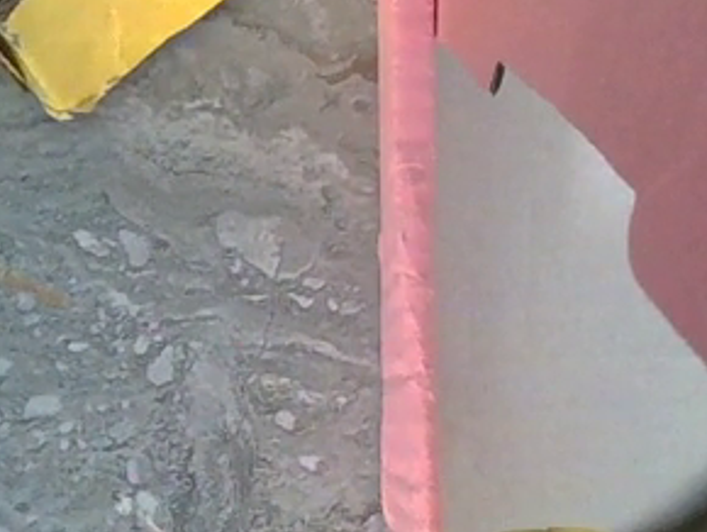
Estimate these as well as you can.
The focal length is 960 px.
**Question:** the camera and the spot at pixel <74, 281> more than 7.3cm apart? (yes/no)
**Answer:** Yes

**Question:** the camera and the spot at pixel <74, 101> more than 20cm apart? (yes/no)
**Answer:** No

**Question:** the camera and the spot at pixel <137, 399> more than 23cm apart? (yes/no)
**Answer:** No

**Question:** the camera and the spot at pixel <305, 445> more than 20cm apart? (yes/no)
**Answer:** No

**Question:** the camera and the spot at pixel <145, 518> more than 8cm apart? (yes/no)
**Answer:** Yes

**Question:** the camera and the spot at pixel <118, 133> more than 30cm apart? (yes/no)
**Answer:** No

